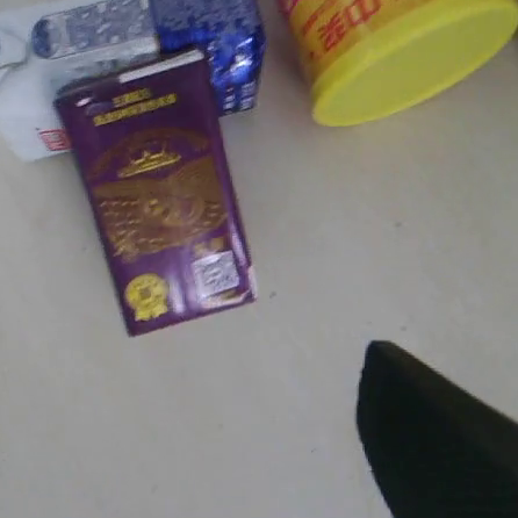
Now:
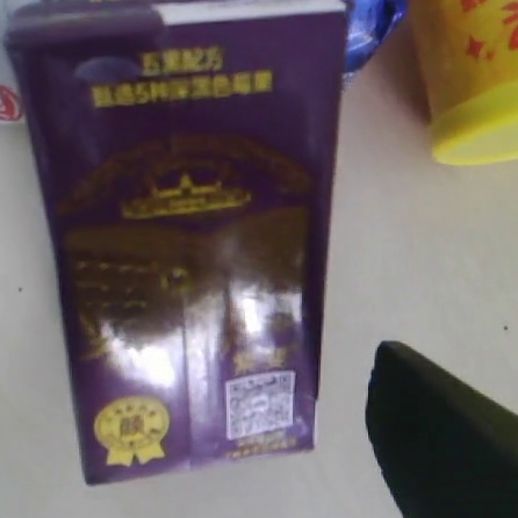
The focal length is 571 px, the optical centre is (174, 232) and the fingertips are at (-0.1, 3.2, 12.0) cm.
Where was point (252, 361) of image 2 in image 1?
[205, 247]
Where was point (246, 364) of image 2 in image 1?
[202, 249]
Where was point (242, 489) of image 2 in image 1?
[223, 334]
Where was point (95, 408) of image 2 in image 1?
[124, 284]
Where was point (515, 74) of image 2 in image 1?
[329, 64]
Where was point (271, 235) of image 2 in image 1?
[197, 174]
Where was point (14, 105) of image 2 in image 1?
[65, 139]
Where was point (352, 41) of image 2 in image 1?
[240, 66]
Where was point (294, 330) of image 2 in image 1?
[224, 225]
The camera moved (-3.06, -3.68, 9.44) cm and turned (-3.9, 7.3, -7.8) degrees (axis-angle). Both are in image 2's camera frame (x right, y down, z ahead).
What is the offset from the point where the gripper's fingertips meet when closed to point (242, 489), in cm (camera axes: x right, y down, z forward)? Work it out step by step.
Same point in image 1: (223, 334)
Lens distortion: small
With the camera's turn undone = (223, 334) rotated by (3.9, -7.3, 7.8) degrees = (139, 295)
Disparity in y = 295 - 489 = -194 px
Pixels from centre = 295 - 232 = 63 px
Depth = (focal length * move down - pixels from centre * move ahead) / disparity = (571 * (-3.68) - 63 * 9.44) / (-194) = (-2101.28 - 594.72) / (-194) = -2696 / (-194) = 13.9 cm
Right of the camera = (x - centre x) * depth / focal length = (242 - 174) * 13.9 / 571 = 1.7 cm
Down from the camera = (y - centre y) * depth / focal length = (489 - 232) * 13.9 / 571 = 6.3 cm
From the fingertips = (right, down, depth) - fingertips = (1.7, 6.3, 13.9) - (-0.1, 3.2, 12.0) = (1.8, 3.1, 1.9) cm
Would the fingertips close on that exact spot? no
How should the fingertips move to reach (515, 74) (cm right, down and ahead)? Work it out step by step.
Same point in image 1: (329, 64)
Lens distortion: small
With the camera's turn undone = (329, 64) rotated by (3.9, -7.3, 7.8) degrees = (279, 44)
Disparity in x = 279 - 515 = -236 px
Pixels from centre = 279 - 174 = 105 px
Depth = (focal length * move right - pixels from centre * move ahead) / disparity = (571 * (-3.06) - 105 * 9.44) / (-236) = (-1747.26 - 991.2) / (-236) = -2738.46 / (-236) = 11.6 cm
Right of the camera = (x - centre x) * depth / focal length = (515 - 174) * 11.6 / 571 = 6.9 cm
Down from the camera = (y - centre y) * depth / focal length = (74 - 232) * 11.6 / 571 = -3.2 cm
From the fingertips = (right, down, depth) - fingertips = (6.9, -3.2, 11.6) - (-0.1, 3.2, 12.0) = (7.0, -6.4, -0.4) cm
Would the fingertips close on that exact spot? no
